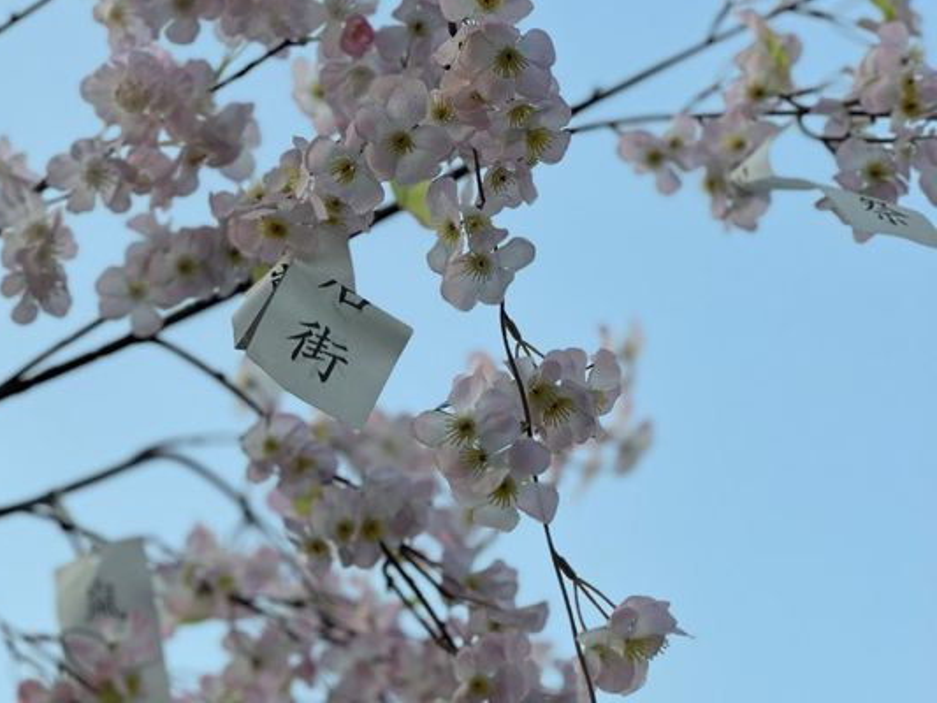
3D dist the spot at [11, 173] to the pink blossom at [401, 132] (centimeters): 32
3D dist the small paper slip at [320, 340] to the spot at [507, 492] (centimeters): 10
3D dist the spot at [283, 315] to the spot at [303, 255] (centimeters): 4
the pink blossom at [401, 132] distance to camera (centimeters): 70
